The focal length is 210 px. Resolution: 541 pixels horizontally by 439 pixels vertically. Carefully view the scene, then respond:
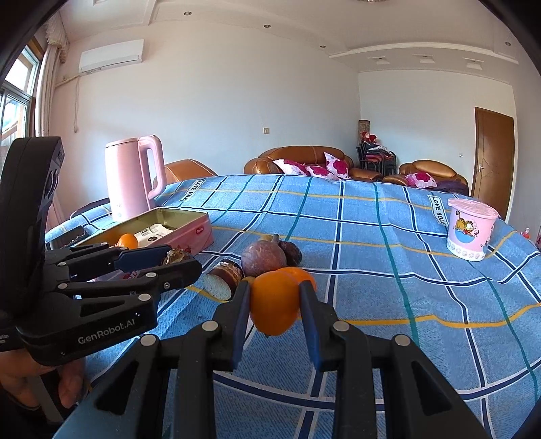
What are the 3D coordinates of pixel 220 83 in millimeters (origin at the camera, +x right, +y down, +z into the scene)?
(-665, -1900, 2082)

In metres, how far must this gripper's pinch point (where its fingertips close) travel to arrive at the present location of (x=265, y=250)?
0.080

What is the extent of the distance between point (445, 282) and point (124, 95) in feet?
9.128

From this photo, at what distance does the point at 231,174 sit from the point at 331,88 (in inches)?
101.85

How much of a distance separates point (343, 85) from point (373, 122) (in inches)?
39.64

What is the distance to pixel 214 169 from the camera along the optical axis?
2.464 m

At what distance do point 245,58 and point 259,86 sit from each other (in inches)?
19.32

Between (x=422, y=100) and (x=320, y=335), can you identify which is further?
(x=422, y=100)

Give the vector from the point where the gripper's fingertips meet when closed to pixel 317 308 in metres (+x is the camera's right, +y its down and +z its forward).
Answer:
(0.020, -0.001, -0.037)

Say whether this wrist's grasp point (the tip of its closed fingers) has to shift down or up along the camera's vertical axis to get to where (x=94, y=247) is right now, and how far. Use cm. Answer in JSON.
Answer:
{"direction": "up", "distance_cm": 2.4}

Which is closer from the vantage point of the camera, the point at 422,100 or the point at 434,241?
the point at 434,241

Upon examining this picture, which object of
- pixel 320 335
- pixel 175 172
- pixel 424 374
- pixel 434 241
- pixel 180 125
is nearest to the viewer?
pixel 424 374

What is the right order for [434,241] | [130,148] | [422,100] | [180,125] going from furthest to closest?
[422,100], [180,125], [130,148], [434,241]

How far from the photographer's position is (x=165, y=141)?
1.986 meters

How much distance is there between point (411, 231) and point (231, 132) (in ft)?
8.489

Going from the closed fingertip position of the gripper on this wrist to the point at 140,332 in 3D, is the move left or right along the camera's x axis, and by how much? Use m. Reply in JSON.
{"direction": "left", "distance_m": 0.066}

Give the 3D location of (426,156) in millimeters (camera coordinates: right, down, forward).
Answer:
(2875, -1426, 2898)

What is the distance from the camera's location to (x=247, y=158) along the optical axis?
105.14 inches

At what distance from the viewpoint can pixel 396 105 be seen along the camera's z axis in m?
3.022

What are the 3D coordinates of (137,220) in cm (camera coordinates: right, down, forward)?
(-25.1, -2.2, 32.6)

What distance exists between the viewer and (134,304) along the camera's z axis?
0.079 m

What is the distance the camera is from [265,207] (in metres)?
0.427

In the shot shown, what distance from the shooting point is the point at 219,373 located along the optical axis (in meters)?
0.122

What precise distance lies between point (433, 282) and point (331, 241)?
0.539ft

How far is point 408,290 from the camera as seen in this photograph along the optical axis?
0.589ft

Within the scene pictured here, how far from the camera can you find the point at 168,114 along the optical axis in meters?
1.889

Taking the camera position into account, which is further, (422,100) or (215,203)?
(422,100)
